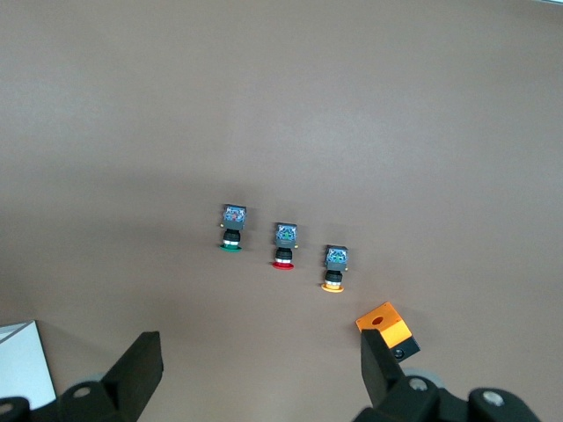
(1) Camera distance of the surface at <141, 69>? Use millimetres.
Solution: 556 millimetres
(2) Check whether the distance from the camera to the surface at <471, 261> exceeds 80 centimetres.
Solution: Nope
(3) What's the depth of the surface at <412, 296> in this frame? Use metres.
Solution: 0.620 metres
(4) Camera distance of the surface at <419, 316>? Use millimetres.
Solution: 626 millimetres
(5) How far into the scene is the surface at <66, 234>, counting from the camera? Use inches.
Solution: 23.5 inches
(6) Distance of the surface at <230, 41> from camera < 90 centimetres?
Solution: Yep
